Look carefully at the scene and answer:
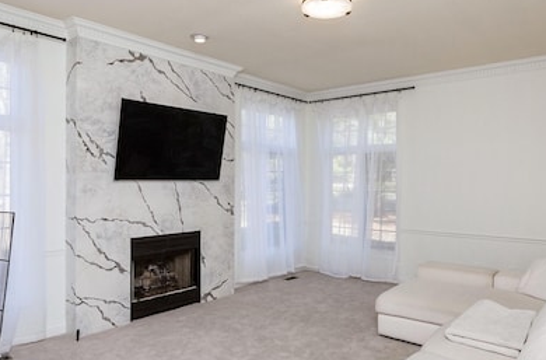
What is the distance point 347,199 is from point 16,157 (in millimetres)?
4165

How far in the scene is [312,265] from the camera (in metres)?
6.72

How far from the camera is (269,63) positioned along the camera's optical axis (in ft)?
16.7

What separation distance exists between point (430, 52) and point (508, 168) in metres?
1.60

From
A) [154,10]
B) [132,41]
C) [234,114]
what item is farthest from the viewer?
[234,114]

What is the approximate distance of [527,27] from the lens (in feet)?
12.8

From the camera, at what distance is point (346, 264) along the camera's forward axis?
6.17 meters

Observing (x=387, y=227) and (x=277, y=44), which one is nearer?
(x=277, y=44)

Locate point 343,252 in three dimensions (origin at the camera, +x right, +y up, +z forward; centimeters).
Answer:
(99, -103, 622)

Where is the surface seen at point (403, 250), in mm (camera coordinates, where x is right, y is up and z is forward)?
(1690, -916, 5745)

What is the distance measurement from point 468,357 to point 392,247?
11.3 ft

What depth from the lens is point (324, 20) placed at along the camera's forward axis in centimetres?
374

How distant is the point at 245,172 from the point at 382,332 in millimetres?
2704

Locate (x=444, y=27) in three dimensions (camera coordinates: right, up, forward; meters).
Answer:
(1.45, 1.29, 3.91)

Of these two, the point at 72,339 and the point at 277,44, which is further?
the point at 277,44

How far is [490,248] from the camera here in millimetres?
5096

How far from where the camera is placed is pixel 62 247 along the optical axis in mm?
3873

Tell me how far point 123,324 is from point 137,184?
1.34m

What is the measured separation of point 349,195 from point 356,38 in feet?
8.39

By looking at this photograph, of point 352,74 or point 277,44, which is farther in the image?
point 352,74

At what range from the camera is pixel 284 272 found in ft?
20.5

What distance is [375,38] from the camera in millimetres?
4196

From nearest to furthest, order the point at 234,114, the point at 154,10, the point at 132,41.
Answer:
the point at 154,10 → the point at 132,41 → the point at 234,114
